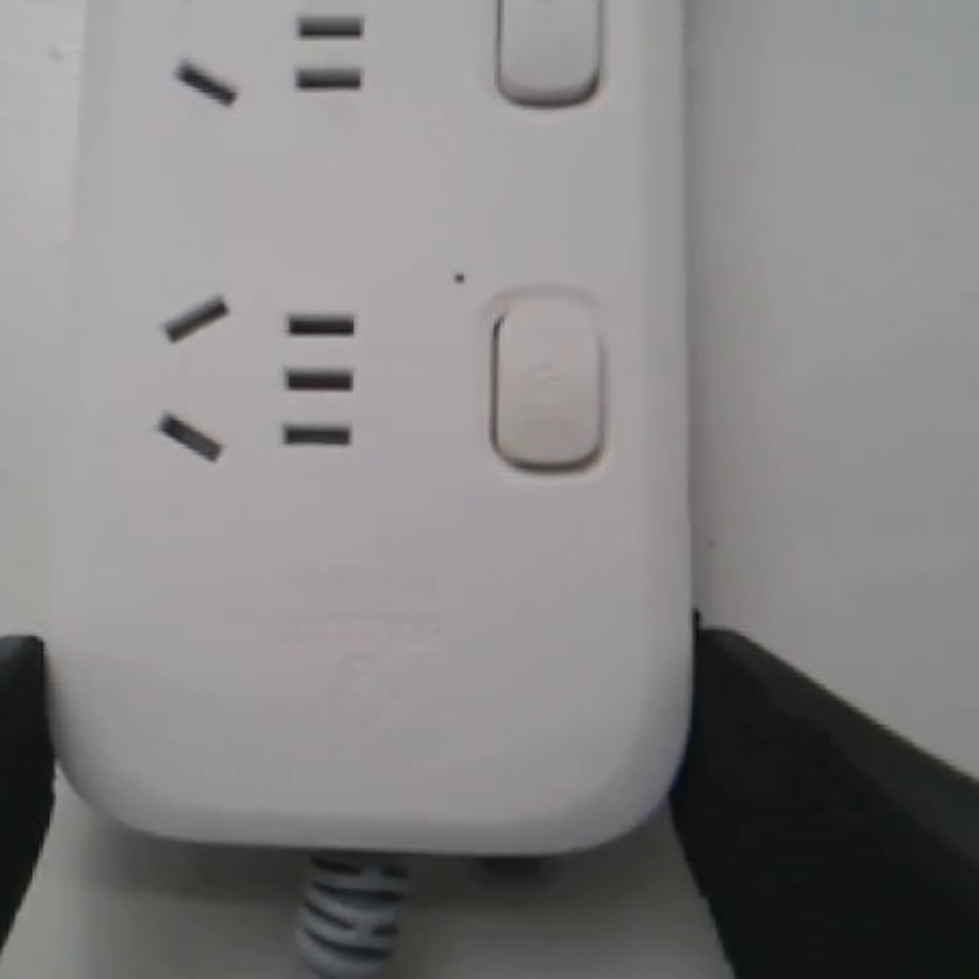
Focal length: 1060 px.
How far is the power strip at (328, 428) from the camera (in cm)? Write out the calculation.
Real size ≈ 6.7 cm
Opposite edges: (76, 428), (688, 428)
Size in the image = 688 - 76 = 612 px
Distance = focal length · real size / size in the image = 1060 · 6.7 / 612 = 11.6 cm
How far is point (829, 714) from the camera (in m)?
0.098
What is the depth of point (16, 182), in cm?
15.4
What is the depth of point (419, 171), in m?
0.118
